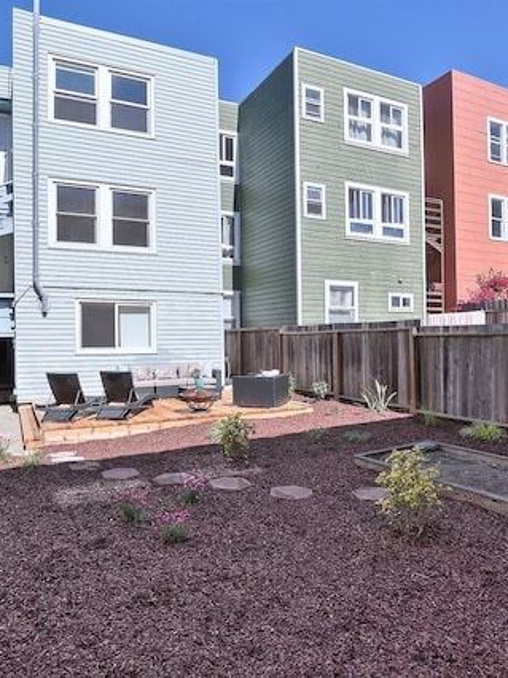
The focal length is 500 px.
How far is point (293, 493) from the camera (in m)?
4.605
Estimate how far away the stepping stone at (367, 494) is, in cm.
448.6
